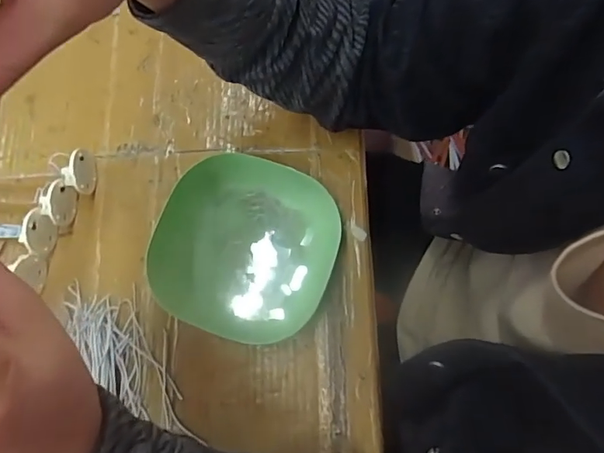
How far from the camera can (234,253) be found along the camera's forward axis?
38.6cm

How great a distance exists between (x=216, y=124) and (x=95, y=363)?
0.736 feet

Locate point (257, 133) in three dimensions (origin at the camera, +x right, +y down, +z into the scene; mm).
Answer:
(-40, -84, 421)

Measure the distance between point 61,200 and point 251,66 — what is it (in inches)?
8.16

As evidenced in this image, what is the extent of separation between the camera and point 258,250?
38.9 cm

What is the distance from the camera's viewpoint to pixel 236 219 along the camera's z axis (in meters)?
0.39

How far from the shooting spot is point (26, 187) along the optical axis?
414 mm

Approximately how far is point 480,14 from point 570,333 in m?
0.19

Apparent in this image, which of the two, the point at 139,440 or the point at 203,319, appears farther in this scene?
the point at 203,319

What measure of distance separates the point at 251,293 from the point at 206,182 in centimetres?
9.9

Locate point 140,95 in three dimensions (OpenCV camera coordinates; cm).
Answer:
(-15.0, -12.2, 43.3)

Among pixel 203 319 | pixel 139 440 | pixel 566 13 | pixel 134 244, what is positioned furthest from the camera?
pixel 134 244

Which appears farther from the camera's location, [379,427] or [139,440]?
[379,427]

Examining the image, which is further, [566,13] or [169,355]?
[169,355]

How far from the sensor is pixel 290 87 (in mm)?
327

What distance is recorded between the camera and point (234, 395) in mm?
364

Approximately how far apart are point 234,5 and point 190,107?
19.3 centimetres

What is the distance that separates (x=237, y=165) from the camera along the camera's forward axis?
1.268 feet

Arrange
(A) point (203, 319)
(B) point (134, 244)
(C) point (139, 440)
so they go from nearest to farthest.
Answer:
1. (C) point (139, 440)
2. (A) point (203, 319)
3. (B) point (134, 244)

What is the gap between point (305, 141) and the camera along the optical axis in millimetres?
417

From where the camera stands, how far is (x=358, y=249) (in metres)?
0.39

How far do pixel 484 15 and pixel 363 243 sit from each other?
190mm

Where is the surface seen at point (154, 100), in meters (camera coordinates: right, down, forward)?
(-0.138, -0.118, 0.433)
